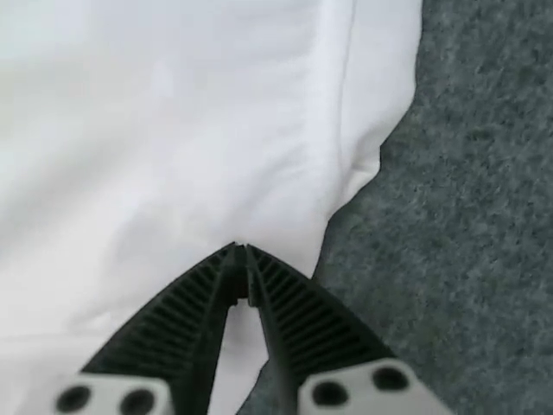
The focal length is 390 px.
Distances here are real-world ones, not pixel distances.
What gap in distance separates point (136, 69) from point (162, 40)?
1.2 cm

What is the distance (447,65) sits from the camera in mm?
129

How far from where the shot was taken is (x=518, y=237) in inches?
5.68

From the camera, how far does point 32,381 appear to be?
13.1 centimetres

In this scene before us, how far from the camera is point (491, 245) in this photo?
0.144 m

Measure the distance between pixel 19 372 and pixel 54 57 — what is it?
10.2 centimetres

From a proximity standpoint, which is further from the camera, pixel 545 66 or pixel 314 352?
pixel 545 66

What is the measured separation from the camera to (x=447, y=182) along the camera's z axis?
0.137m

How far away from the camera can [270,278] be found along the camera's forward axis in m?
0.111

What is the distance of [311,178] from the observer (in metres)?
0.124

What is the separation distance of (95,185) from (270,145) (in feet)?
0.181

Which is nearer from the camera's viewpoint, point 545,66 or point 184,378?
point 184,378

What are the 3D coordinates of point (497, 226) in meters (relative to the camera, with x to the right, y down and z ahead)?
(0.081, 0.009, 0.142)

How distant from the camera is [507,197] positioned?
0.141 metres

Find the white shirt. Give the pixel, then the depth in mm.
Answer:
[155, 130], 121 mm

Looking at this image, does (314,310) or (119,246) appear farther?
(119,246)

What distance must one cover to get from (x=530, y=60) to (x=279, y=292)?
0.114 m

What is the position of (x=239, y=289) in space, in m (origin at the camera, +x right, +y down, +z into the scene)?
(-0.010, 0.027, 0.121)
